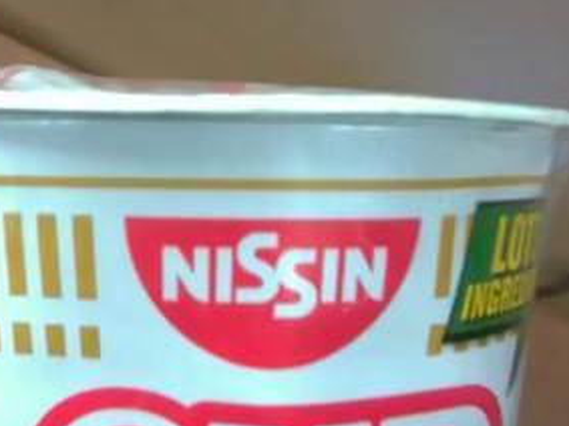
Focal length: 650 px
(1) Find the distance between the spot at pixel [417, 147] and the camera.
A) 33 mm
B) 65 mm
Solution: B)
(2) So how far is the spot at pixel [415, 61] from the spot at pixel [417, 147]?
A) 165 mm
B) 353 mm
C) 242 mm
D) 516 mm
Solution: B)
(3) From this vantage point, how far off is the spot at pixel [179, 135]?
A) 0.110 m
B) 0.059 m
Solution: B)
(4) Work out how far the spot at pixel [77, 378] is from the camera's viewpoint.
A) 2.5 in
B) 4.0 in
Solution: A)
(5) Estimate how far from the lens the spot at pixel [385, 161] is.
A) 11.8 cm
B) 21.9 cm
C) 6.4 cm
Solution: C)
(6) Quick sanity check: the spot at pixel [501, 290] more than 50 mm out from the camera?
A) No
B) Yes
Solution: B)
